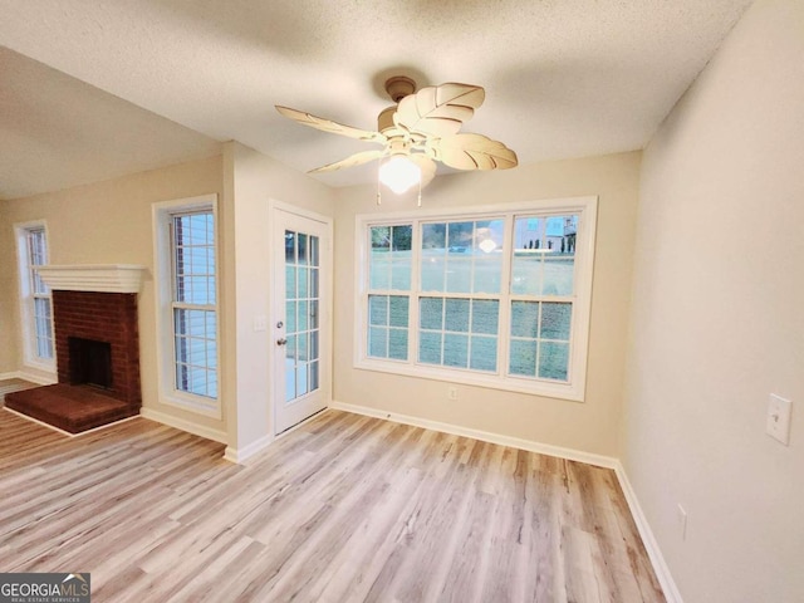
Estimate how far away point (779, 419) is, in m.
0.884
